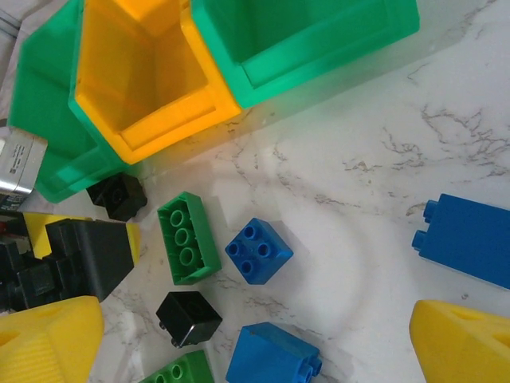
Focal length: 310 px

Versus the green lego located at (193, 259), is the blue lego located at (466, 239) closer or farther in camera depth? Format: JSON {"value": "closer"}
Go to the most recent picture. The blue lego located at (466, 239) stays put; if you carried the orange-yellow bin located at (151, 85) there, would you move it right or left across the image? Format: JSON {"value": "right"}
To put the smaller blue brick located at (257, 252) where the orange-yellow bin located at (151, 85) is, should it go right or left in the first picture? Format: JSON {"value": "left"}
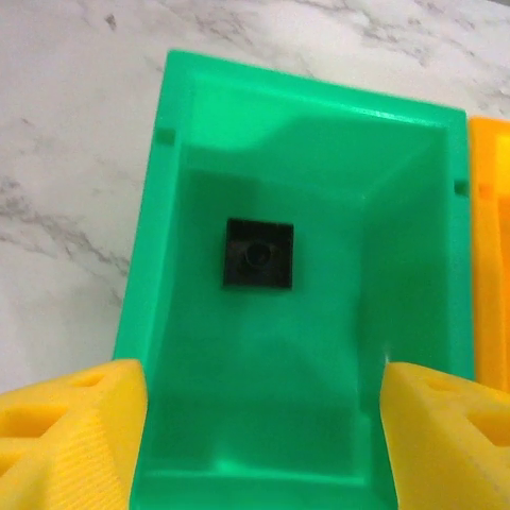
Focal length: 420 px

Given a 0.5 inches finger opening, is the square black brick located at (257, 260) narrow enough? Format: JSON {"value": false}
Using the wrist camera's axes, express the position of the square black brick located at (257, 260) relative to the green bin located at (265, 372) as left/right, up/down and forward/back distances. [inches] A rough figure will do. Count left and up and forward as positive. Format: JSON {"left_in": 0, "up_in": 2, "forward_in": -1}
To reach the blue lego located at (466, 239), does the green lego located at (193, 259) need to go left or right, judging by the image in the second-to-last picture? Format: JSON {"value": "right"}
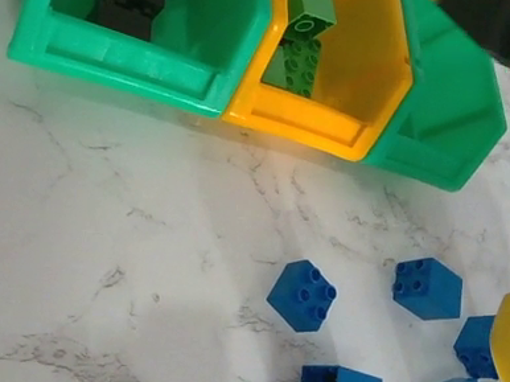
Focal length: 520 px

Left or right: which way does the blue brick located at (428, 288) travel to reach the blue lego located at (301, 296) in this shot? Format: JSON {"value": "left"}
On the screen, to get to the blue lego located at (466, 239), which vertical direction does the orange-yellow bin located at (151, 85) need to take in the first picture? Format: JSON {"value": "down"}
